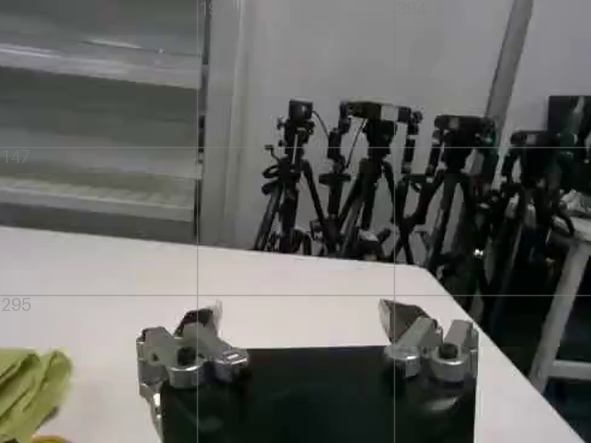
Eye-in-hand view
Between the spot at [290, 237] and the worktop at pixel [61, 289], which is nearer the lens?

the worktop at pixel [61, 289]

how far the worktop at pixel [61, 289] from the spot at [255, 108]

1.23 m

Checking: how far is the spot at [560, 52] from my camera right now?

1.61 m

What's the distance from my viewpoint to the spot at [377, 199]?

1.50 m

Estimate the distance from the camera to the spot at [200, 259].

0.64 m

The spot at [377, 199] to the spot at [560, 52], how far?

0.98 m

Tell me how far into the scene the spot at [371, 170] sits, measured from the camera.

1.27 m

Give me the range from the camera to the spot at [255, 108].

1.60 m

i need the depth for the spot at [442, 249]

1.31 m

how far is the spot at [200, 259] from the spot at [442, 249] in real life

0.92 m

